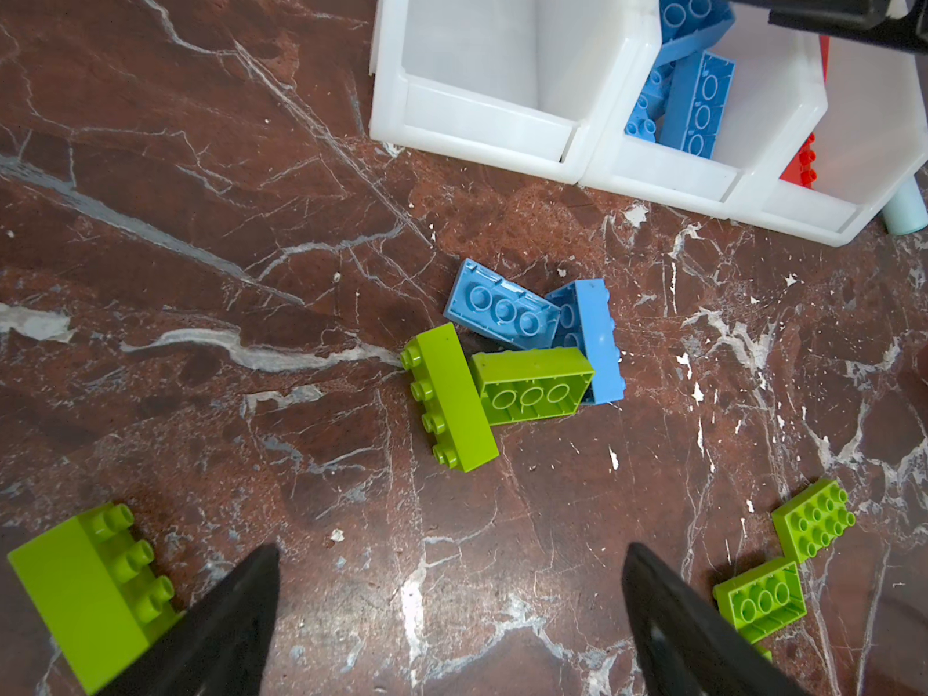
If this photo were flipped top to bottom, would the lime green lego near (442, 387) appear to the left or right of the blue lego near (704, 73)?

left

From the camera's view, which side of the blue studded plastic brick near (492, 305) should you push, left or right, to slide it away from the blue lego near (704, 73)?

right

